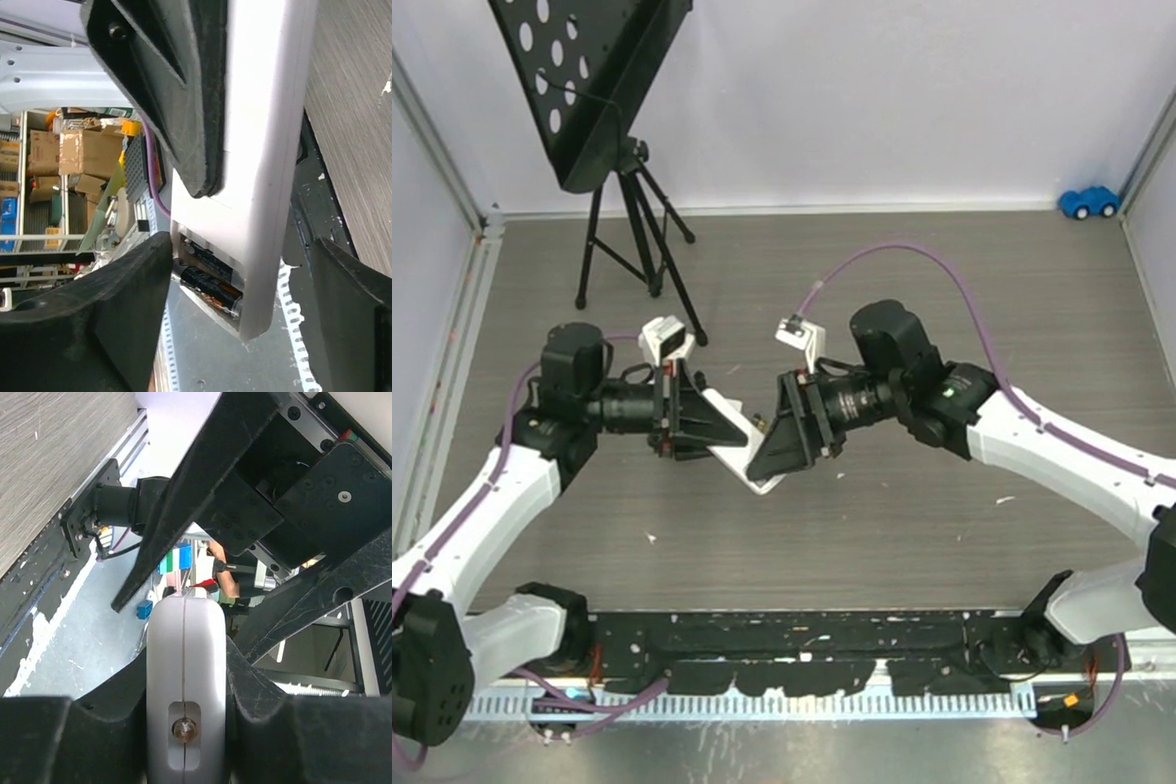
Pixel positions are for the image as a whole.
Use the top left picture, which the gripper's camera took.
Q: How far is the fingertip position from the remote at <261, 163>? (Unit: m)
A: 0.053 meters
